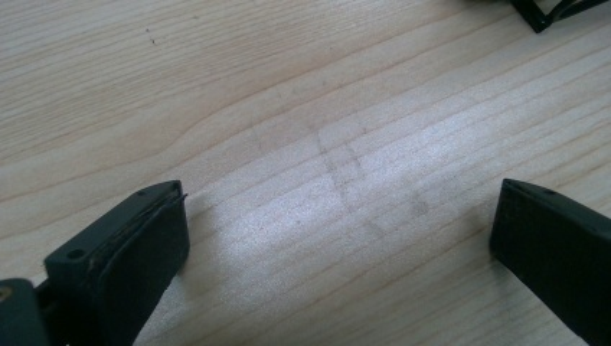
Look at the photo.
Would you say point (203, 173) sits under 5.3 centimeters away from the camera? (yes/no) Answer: no
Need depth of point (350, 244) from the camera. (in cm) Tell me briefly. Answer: Close to 9.6 centimeters.
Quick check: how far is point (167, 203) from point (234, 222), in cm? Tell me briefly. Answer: About 2.6 centimeters apart.
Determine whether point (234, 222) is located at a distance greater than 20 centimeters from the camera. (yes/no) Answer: no
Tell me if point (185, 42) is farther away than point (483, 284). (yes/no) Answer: yes
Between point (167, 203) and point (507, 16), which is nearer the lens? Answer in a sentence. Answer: I'd say point (167, 203).
